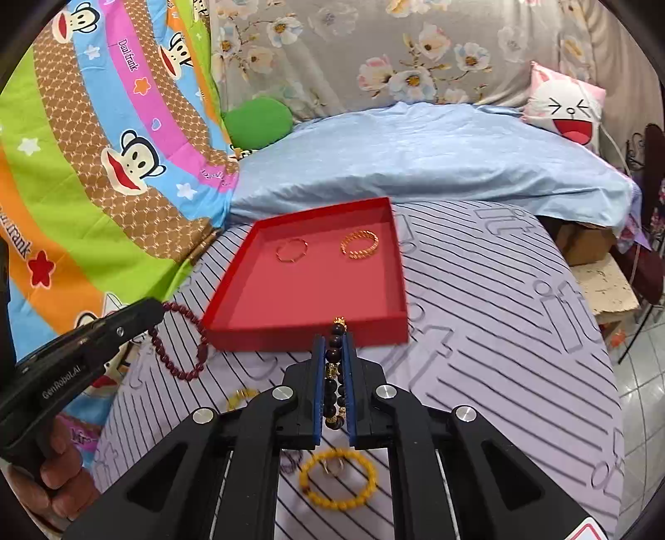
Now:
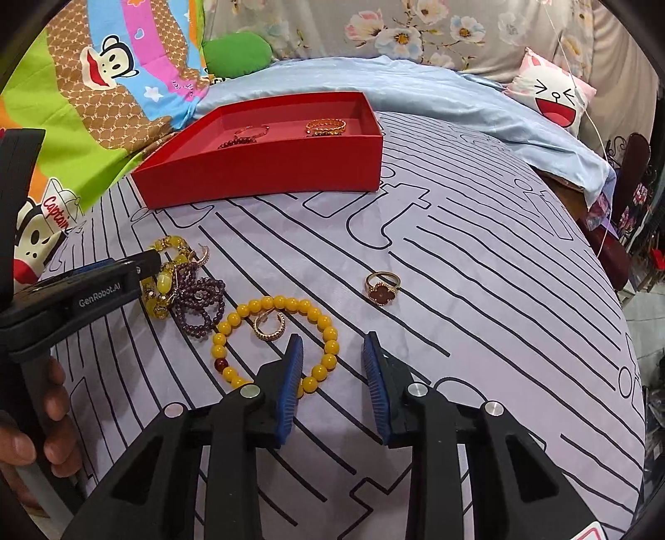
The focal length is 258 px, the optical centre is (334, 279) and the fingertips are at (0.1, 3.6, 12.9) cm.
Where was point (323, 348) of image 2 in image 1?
[368, 481]
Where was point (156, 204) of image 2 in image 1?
[224, 347]
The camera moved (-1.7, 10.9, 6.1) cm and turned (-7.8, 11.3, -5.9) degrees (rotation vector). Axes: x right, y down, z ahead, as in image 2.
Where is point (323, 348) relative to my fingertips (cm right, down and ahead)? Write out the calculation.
Match in image 1: (368, 481)
Lens distortion: too large to triangulate
Depth ≈ 12.7 cm
Right of the camera = (x − centre x) × depth / focal length = (323 − 334) × 12.7 / 258 = -0.5 cm
Down from the camera = (y − centre y) × depth / focal length = (348 − 279) × 12.7 / 258 = 3.4 cm
Offset = (right, down, depth) − fingertips = (-0.5, 3.4, 12.7) − (0.1, 3.6, 12.9) = (-0.6, -0.2, -0.2) cm
Would closing now pinch that exact spot? yes
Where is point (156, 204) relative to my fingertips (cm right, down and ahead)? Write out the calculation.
Match in image 1: (224, 347)
Lens distortion: too large to triangulate
Depth ≈ 21.2 cm
Right of the camera ≈ -18.4 cm
Down from the camera ≈ -7.7 cm
Offset = (right, down, depth) − fingertips = (-18.4, -7.7, 21.2) − (0.1, 3.6, 12.9) = (-18.5, -11.3, 8.3) cm
Would closing now pinch that exact spot? no
